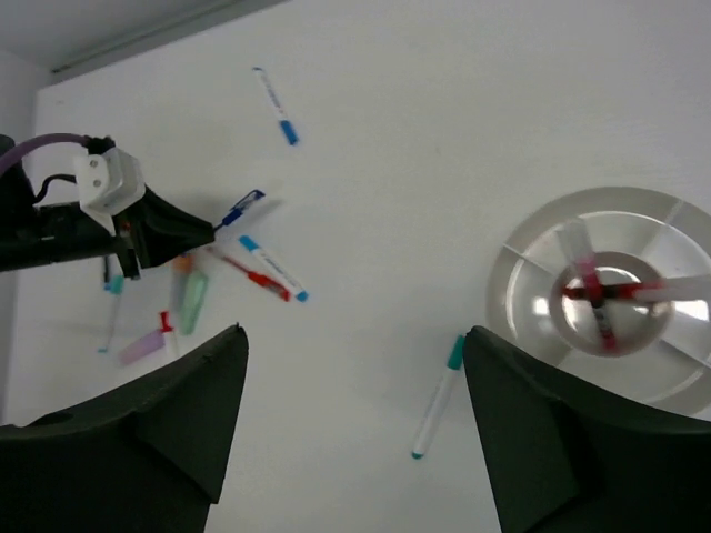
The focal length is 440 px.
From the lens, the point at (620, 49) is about 35.3 centimeters away.
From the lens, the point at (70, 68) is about 82.8 centimeters away.
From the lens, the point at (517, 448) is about 10.1 centimeters away.
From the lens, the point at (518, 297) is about 30.1 centimeters away.
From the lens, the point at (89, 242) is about 40.3 centimeters away.
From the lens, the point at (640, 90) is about 34.4 centimeters away.
